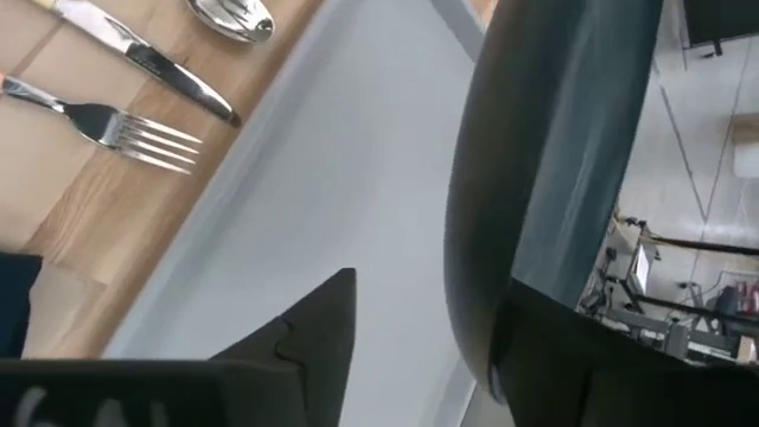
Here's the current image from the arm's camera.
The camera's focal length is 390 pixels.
> Which of the fork near (140, 138) or the knife near (114, 36) has the larger y coordinate if y increases upward in the image?
The knife
> On a slide of this picture viewed from its reverse side, which way from the spoon near (238, 18) is the knife near (114, 36), left or right?
Right
> If this photo were placed immediately to the right of another photo, would the spoon near (238, 18) be closer to the join than to this photo's outer edge?
Yes
> If the next step is backing off from the knife near (114, 36), which way, right or left in the camera image, should the gripper head?
Right
